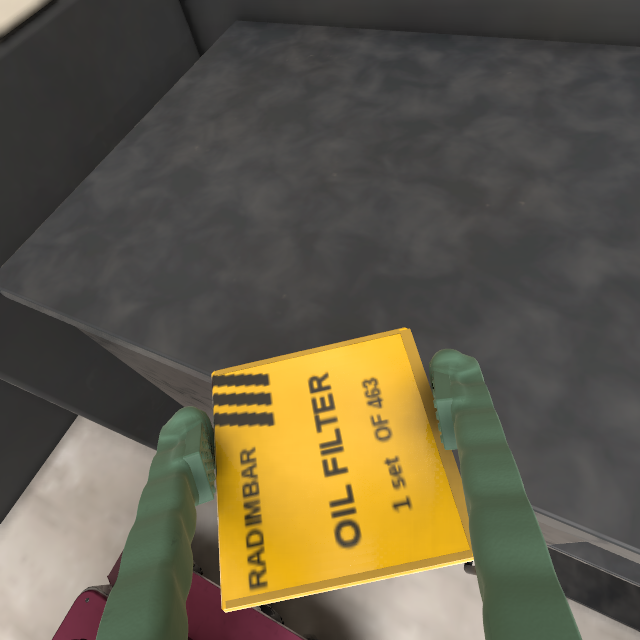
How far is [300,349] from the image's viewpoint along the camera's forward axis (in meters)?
0.33

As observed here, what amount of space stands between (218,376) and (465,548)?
109 millimetres

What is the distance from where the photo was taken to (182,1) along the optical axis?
65.7cm

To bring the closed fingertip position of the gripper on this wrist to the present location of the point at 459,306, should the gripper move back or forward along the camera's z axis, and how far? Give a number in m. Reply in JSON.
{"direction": "forward", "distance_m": 0.162}

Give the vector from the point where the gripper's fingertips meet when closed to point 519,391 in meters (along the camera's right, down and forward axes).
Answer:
(0.141, 0.015, 0.121)

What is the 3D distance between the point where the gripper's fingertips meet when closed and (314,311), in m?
0.18

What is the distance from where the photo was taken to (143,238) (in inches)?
16.75

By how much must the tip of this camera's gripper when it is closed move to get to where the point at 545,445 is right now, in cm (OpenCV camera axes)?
(14.8, 4.8, 10.1)

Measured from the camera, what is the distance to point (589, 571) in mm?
926

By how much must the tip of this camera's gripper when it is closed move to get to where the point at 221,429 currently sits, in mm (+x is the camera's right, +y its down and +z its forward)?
(-39, 7, -11)

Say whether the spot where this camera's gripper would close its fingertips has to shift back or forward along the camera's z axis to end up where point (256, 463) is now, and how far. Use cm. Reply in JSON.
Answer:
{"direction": "back", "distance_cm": 1.9}

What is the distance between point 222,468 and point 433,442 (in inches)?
3.05

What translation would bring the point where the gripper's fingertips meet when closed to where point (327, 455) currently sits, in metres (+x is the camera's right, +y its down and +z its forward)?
(0.002, 0.014, -0.021)

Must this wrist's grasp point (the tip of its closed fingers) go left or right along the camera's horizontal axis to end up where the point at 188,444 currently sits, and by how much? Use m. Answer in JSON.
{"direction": "left", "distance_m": 0.046}

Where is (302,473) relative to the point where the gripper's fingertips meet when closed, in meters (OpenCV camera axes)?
(-0.007, 0.020, -0.023)

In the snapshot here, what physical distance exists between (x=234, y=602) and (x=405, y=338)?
10.9 centimetres

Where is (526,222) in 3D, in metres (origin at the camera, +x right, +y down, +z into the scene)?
(0.183, -0.087, 0.363)

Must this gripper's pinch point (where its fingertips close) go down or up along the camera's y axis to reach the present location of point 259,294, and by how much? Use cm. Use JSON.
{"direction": "up", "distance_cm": 5.8}

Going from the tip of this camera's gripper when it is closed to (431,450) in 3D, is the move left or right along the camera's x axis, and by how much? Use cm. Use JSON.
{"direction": "right", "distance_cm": 3.9}

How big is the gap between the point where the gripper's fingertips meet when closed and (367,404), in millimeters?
23
